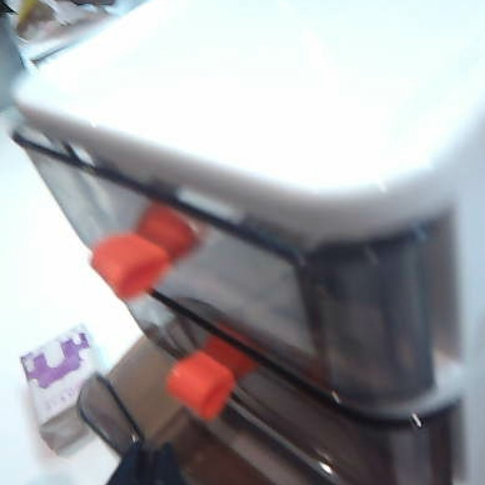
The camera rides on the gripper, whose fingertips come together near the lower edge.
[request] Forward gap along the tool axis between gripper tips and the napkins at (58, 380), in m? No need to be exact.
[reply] 0.21 meters
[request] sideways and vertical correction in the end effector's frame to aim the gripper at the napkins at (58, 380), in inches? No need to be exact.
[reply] 4 inches left; 8 inches down
